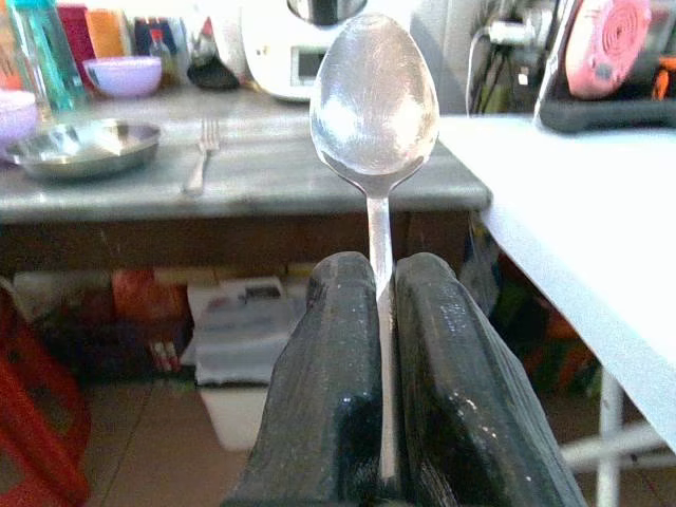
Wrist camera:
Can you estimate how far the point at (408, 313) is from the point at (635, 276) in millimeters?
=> Approximately 257 mm.
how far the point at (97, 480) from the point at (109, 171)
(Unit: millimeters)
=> Approximately 788 mm.
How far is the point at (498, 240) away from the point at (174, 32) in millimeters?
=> Approximately 853 mm.
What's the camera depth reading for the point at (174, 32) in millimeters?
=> Approximately 920 mm.
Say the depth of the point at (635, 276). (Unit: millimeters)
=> Approximately 267 mm.
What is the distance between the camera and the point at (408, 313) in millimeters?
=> Approximately 76 mm.
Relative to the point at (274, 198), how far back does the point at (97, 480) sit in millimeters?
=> Approximately 500 mm.
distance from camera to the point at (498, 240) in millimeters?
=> Approximately 406 mm.
